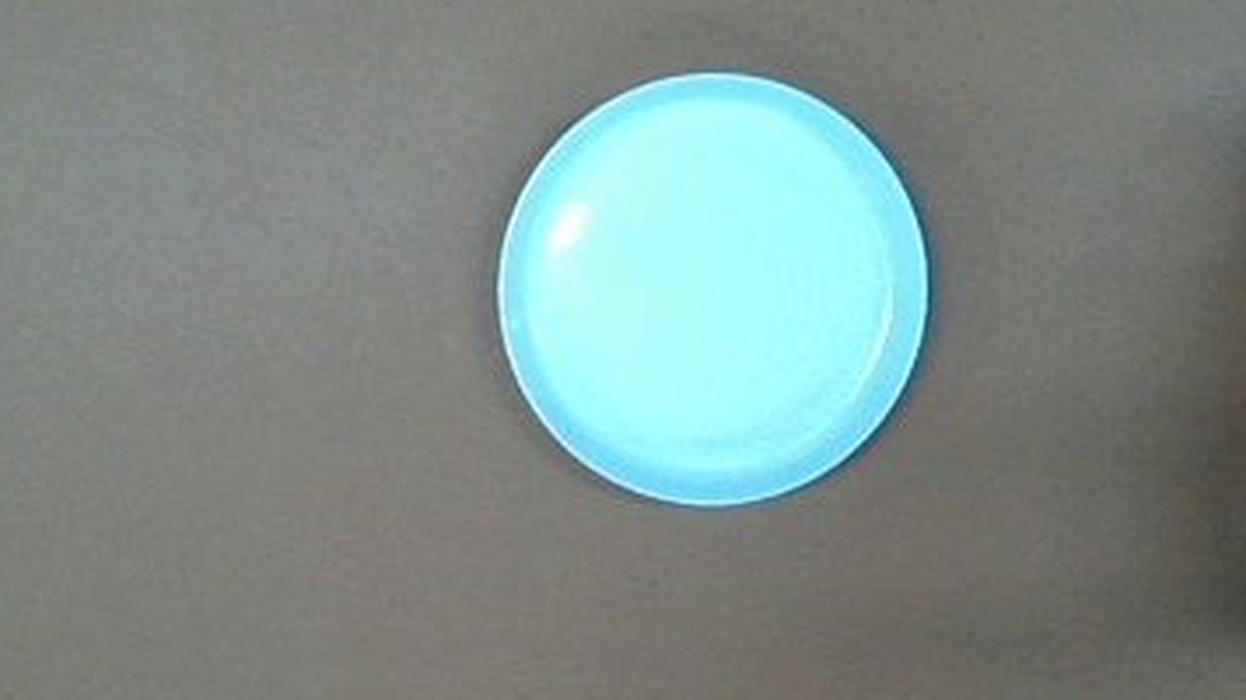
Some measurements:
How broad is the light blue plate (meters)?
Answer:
0.185m
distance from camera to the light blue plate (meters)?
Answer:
0.598m
